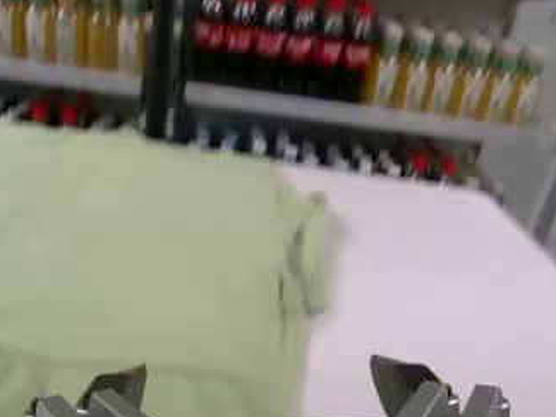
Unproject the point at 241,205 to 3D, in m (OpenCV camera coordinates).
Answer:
(-0.029, -0.002, 0.440)

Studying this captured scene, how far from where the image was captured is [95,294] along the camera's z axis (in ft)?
1.046

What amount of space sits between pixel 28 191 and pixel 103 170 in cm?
6.4

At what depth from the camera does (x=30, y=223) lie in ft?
1.208

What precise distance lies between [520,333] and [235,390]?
188 mm

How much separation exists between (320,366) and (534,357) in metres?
0.131

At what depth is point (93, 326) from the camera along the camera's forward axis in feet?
0.970

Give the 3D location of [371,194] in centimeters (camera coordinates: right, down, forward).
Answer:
(7.9, -1.1, 49.3)

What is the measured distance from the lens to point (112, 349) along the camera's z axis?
0.931 feet

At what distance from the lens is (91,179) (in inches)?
17.08

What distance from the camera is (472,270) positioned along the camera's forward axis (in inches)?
16.21

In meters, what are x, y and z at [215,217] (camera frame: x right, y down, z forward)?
(-0.047, 0.007, 0.417)

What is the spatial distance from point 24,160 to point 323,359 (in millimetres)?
289

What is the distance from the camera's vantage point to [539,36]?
138.9 centimetres

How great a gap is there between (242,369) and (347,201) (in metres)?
0.221

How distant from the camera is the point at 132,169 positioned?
1.507ft

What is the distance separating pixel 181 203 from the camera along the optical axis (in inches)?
16.73

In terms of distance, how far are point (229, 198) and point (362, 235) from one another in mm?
107
